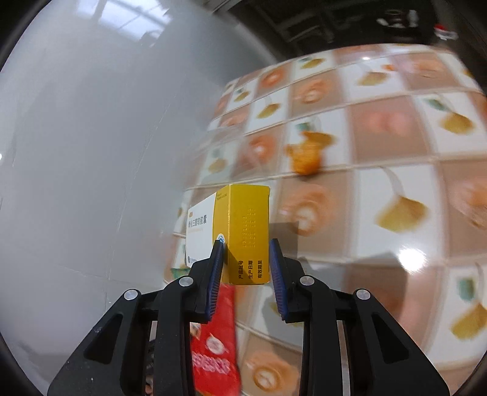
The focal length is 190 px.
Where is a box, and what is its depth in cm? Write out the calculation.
Position in the image: (234, 216)
Edge pixels: (227, 185), (227, 282)
Size in the image = 282 − 185 = 97 px
Physical size ≈ 6.4 cm
Distance from the camera = focal length × physical size ÷ size in the image = 190 × 6.4 ÷ 97 = 12.5 cm
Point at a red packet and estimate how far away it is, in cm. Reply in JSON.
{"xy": [213, 345], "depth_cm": 19.3}
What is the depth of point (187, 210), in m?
0.338
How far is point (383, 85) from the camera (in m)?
0.158
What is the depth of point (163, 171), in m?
0.401
